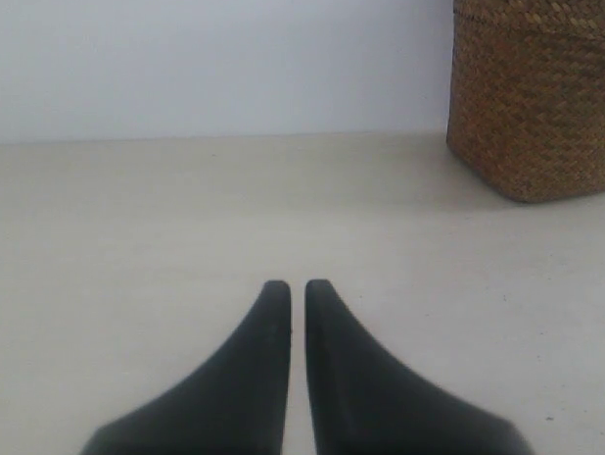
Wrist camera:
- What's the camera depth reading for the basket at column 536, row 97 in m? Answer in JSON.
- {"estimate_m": 0.44}
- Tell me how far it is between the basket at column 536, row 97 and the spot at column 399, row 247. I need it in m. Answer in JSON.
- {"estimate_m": 0.19}
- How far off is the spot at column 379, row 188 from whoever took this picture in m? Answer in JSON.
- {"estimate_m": 0.54}
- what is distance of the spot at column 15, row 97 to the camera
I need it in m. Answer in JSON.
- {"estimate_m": 0.63}
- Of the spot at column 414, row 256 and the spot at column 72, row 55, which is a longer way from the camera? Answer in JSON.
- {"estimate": "spot at column 72, row 55"}
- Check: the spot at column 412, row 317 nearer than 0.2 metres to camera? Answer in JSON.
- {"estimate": false}
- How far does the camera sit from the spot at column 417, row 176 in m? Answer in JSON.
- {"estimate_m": 0.56}
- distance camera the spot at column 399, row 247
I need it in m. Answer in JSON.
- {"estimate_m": 0.45}
